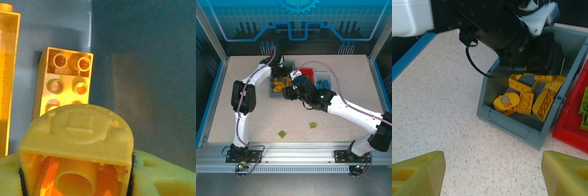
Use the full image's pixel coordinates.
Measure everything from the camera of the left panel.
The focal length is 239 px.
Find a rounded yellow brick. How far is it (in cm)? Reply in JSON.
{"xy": [78, 138], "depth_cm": 6.8}
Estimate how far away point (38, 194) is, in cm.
7.9
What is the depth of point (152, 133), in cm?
11.5
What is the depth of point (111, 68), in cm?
15.0
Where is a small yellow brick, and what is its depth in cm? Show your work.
Location: (65, 83)
Edges: (37, 82), (89, 88)
Span in the image = sqrt((89 - 37)^2 + (88 - 82)^2) = 52 px
Real span ≈ 3.4 cm
Distance = focal length * real span / span in the image = 239 * 3.4 / 52 = 15.6 cm
